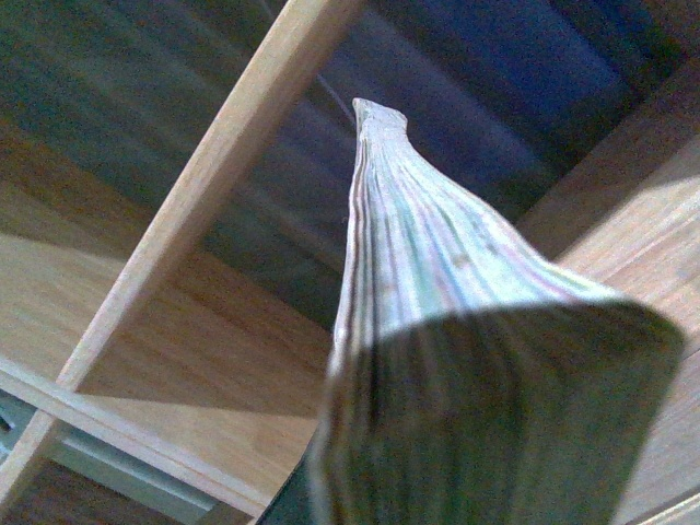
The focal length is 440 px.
> Depth reading at the spot at [520, 156] (inches)? Round it.
27
> Roughly how far is the spot at [520, 156] from the spot at [234, 118] in the actual scene (inches)? Round it.
22
> I want to know how far the spot at [93, 272] is from the camera. In inches, please. Round it.
18
